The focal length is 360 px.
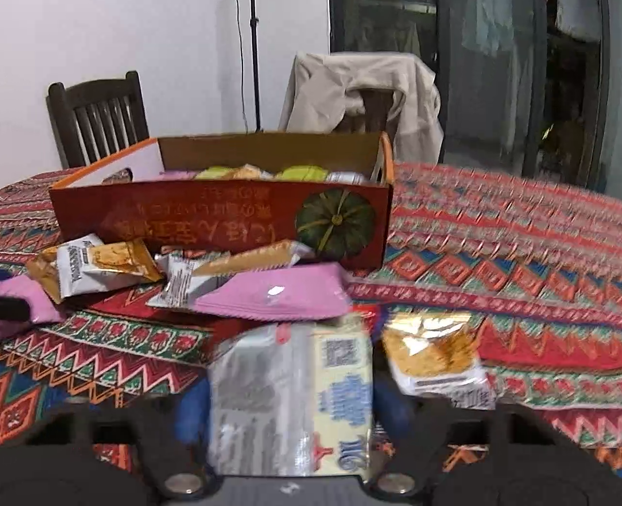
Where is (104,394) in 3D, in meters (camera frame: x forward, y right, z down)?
(0.159, -0.111, 0.074)

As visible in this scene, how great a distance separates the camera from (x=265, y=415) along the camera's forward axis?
0.388 feet

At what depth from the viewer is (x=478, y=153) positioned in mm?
1865

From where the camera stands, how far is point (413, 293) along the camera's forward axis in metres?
0.244

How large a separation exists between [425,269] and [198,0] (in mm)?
1734

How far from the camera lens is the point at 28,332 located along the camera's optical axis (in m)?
0.199

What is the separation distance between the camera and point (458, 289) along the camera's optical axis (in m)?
0.247

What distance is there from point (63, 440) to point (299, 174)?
13.69 inches

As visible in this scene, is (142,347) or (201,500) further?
(142,347)

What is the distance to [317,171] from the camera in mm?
397

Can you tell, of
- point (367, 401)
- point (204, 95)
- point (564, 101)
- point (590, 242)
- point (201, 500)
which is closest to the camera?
point (201, 500)

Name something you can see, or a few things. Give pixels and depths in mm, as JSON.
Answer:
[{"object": "long pink packet", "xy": [277, 297], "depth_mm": 170}, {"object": "silver-and-white snack packet", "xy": [296, 399], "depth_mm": 126}, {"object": "gold-and-white packet", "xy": [432, 355], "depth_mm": 168}]

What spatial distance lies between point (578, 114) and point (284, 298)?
3834mm

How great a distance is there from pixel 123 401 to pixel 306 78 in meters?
1.164

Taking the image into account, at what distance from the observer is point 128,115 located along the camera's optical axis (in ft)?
3.301

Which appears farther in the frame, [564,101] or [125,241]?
[564,101]

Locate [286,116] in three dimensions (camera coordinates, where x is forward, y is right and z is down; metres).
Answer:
(1.195, -0.081, -0.479)

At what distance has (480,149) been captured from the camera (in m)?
1.852
